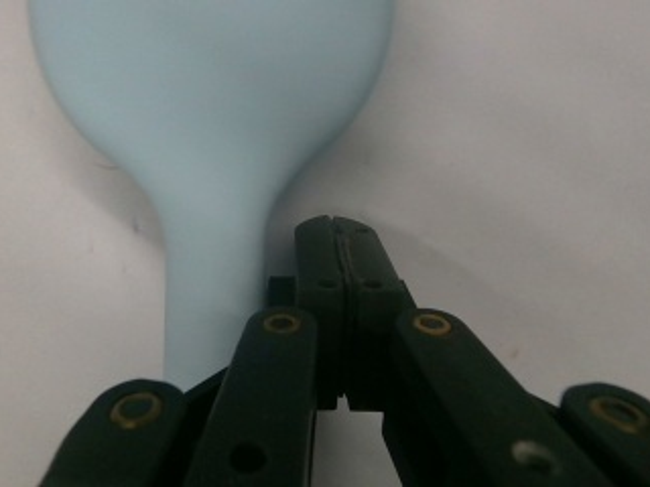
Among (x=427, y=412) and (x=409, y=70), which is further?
(x=409, y=70)

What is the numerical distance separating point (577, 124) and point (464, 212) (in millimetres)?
38

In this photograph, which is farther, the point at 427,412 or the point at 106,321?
the point at 106,321

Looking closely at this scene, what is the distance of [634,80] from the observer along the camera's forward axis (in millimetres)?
120

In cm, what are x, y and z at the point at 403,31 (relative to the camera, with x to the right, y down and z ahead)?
(2.0, -5.6, 11.8)

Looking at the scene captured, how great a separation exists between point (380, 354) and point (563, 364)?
0.213 ft

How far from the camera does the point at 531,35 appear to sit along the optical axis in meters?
0.119

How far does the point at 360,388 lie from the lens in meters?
0.081

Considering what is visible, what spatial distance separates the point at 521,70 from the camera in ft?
0.390

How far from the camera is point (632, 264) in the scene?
0.388ft

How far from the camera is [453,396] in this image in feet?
0.191

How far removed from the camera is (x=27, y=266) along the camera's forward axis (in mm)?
111

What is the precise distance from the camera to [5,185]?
112mm

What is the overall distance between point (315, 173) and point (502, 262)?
2.10 inches

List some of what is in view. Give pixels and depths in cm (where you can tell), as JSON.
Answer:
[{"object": "white worktop", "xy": [555, 153], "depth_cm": 11.9}, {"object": "pale blue brush", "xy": [212, 112]}]

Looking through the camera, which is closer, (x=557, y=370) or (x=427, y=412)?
(x=427, y=412)

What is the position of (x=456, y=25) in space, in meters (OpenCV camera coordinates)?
(0.034, -0.058, 0.119)

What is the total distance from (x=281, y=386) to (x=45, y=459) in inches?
3.67
